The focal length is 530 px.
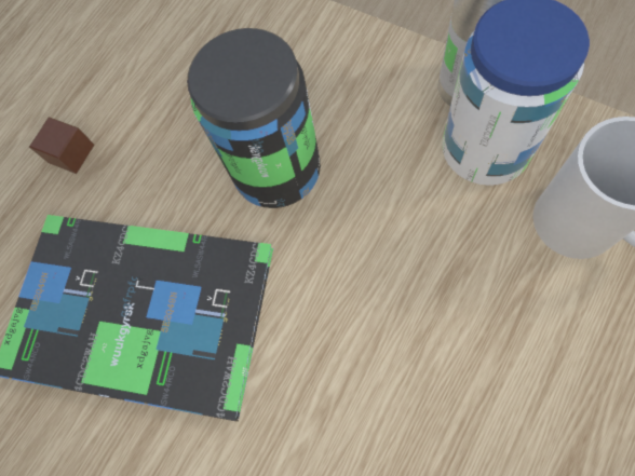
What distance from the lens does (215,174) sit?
19.84 inches

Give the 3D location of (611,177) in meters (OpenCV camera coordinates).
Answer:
(0.237, -0.049, 0.433)

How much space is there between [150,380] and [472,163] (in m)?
0.318

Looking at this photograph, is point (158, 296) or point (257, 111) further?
point (158, 296)

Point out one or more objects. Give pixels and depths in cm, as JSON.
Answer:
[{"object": "cube", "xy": [62, 145], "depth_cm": 48.9}, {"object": "jar", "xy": [512, 86], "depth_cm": 34.3}, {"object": "book", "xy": [138, 315], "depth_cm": 45.2}]

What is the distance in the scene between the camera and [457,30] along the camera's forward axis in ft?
1.378

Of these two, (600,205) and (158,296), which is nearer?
(600,205)

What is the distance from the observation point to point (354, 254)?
18.30 inches

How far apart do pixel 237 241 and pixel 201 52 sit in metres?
0.164

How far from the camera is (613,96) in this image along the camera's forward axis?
4.067 feet

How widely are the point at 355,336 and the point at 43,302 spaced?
27.3 cm

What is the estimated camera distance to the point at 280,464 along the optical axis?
0.414 metres

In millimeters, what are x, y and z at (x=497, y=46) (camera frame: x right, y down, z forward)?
(117, -124, 348)

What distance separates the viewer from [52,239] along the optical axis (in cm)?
48.4

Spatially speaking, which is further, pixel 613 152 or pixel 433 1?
pixel 433 1

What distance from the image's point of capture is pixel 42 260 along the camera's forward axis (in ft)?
1.567

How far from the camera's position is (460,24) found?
0.411 metres

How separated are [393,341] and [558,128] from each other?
24.6cm
